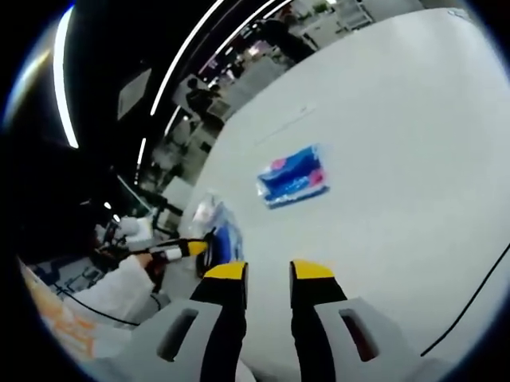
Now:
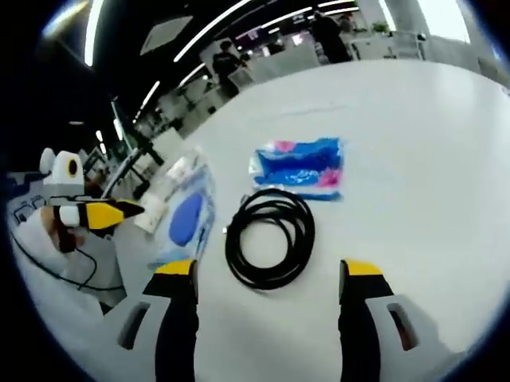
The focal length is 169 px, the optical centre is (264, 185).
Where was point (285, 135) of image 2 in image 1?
[275, 153]
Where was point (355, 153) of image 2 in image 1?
[331, 148]
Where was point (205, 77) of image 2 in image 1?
[185, 118]
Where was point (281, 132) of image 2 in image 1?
[271, 151]
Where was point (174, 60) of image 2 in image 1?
[151, 114]
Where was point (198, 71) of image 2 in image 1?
[176, 115]
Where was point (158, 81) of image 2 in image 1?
[144, 138]
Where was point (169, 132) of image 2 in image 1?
[173, 181]
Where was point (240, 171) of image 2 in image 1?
[251, 196]
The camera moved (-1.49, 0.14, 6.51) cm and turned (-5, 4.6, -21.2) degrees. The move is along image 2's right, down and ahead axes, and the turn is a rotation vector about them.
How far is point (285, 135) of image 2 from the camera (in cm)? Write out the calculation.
In image 1: (275, 153)
Lens distortion: small
With the camera's turn undone = (275, 153) rotated by (5, -4.6, 21.2) degrees = (276, 142)
Shift in x = 276 - 285 = -9 px, too small to triangulate
Depth by eye ≈ 32.9 cm
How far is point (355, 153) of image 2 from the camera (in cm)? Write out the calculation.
In image 1: (331, 148)
Lens distortion: too large to triangulate
Depth by eye ≈ 21.2 cm
